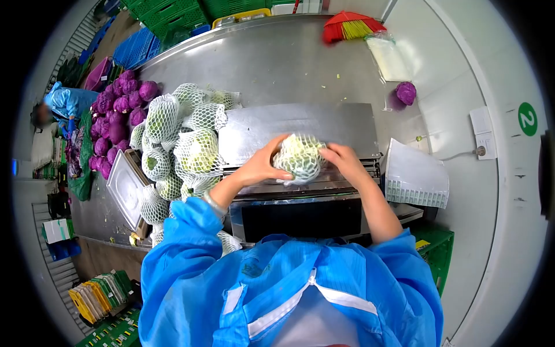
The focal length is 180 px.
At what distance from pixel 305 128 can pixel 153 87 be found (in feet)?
2.521

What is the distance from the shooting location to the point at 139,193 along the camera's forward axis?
1.723 feet

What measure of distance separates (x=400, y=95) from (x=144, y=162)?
3.470ft

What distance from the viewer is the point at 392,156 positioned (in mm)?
627

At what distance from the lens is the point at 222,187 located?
14.56 inches

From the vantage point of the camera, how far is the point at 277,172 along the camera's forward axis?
0.348 meters

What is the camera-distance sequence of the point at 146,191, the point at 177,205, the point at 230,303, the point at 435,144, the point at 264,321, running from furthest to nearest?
the point at 435,144
the point at 146,191
the point at 177,205
the point at 230,303
the point at 264,321

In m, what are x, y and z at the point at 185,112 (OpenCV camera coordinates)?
(-0.348, -0.228, 0.551)

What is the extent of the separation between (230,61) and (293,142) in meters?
0.595

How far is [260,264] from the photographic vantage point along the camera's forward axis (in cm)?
25.8

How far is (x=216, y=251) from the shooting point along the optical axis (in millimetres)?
355

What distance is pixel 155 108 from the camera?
41.7 centimetres

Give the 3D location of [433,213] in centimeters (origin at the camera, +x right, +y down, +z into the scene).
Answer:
(81.2, 20.7, 67.0)

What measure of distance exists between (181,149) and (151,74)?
0.666 metres

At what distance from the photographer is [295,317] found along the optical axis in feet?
0.566

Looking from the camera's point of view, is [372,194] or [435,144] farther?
[435,144]

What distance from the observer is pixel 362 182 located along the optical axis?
13.25 inches

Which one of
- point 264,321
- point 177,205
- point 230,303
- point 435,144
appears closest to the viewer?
point 264,321

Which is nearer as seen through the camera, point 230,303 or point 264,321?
point 264,321

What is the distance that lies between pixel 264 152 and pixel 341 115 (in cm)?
28.4

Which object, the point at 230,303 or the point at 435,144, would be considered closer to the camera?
the point at 230,303

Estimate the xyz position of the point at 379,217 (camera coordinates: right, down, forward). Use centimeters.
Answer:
(21.0, 9.1, 33.0)

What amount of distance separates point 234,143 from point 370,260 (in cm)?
46.1
